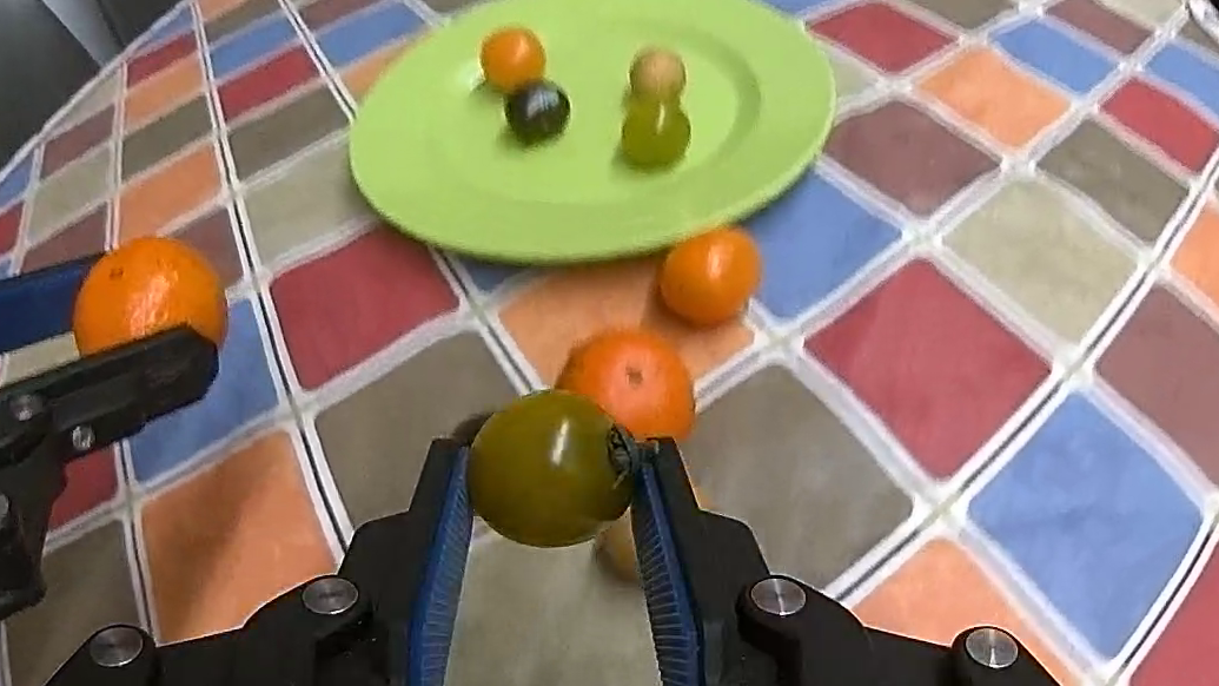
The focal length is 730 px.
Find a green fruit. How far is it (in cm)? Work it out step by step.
Pixel: (550, 463)
Edges: (468, 459), (631, 477)
Size in the image = √((631 - 468)² + (477 - 459)²) = 164 px
Physical size ≈ 2.7 cm
Distance = focal length × physical size / size in the image = 730 × 2.7 / 164 = 12.0 cm
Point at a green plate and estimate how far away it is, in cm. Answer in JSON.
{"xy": [438, 160], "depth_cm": 31.7}
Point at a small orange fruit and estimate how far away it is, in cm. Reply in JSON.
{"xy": [144, 288], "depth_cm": 14.0}
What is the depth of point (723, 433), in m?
0.209
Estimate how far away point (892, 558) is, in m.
0.171
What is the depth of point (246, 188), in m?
0.349
